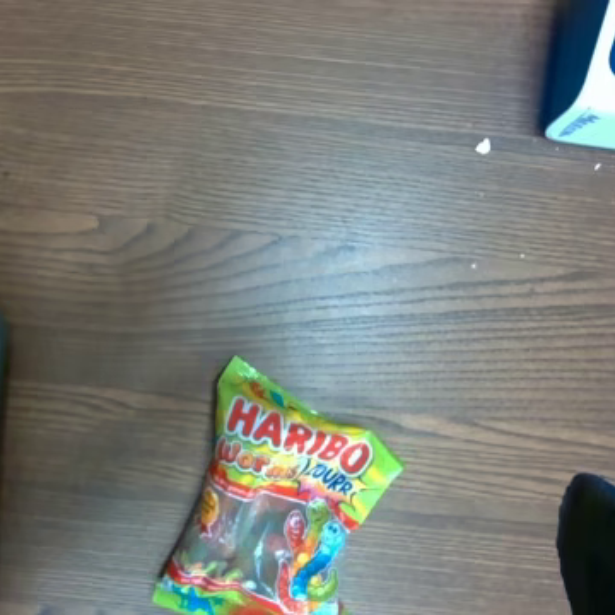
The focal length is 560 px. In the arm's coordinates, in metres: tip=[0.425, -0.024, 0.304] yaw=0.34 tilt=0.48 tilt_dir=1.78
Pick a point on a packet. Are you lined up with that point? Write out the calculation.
Packet: pixel (303, 470)
Where the gripper would land: (229, 363)
Error right in the picture ≈ 0.051 m
Error up in the picture ≈ -0.070 m
Picture right, in the arm's axes = (cos(yaw), sin(yaw)) = (cos(0.34), sin(0.34)) = (0.943, 0.333)
Picture up, in the arm's axes = (-sin(yaw), cos(yaw)) = (-0.333, 0.943)
Move = error right · picture right + error up · picture up = 0.051 · (0.943, 0.333) + (-0.070) · (-0.333, 0.943) = (0.071, -0.049) m
Goal = tip + move = (0.425, -0.024) + (0.071, -0.049) = (0.496, -0.073) m
Distance to move = √(0.071² + (-0.049)²) = 0.086 m
Lined up (within 0.02 m)? 0.086 ≥ 0.02, so no
